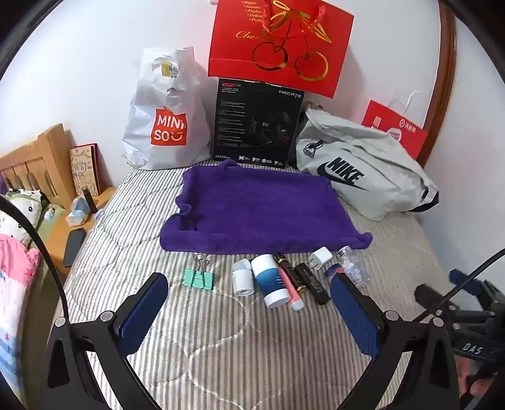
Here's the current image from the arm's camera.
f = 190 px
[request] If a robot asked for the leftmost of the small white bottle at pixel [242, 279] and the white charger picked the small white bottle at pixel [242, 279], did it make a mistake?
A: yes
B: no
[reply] B
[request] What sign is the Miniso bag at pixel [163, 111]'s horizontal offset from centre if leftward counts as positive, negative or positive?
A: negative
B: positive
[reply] B
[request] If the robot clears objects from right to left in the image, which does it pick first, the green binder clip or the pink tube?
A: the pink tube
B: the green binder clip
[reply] A
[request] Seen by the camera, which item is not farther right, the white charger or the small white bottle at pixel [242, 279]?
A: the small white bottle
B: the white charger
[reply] A
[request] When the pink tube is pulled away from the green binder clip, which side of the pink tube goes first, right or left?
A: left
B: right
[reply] B
